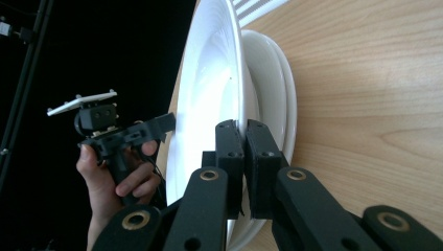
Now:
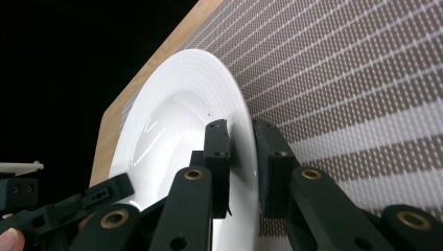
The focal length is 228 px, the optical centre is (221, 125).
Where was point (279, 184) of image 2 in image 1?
on the gripper
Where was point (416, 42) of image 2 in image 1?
out of view
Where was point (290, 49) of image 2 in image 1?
out of view
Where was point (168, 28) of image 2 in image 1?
out of view
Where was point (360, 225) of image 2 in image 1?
on the gripper
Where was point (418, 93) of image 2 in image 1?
out of view
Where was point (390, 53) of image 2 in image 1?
out of view
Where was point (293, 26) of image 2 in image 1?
out of view
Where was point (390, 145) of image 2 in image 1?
out of view
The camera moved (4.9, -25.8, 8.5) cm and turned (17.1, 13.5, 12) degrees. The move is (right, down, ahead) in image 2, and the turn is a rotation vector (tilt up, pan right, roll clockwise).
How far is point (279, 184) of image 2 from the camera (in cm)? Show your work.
Match in image 1: it moves with the camera, so can't triangulate
Depth ≈ 7.6 cm
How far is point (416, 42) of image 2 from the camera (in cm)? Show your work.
Match in image 1: out of view, so can't triangulate
Depth ≈ 8.8 cm
